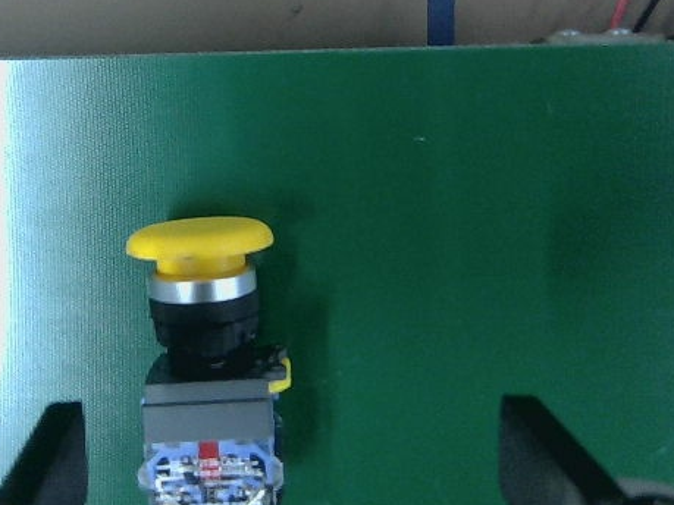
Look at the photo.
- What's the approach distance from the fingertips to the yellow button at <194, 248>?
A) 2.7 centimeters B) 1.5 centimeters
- A)
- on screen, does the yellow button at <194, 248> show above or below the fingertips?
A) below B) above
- B)
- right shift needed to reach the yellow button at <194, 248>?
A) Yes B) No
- B)
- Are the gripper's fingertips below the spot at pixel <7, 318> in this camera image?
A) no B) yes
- B)
